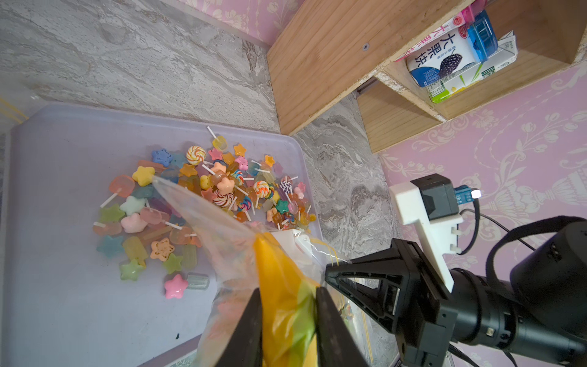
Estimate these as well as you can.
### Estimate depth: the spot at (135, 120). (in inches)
Approximately 10.3 in.

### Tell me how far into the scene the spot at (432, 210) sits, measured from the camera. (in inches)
Approximately 7.0 in.

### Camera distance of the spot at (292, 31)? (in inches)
Approximately 15.9 in.

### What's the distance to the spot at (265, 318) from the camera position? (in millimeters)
Approximately 76 mm.

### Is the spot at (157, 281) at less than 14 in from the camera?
Yes.

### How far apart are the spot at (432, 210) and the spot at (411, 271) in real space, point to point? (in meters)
Approximately 0.056 m.

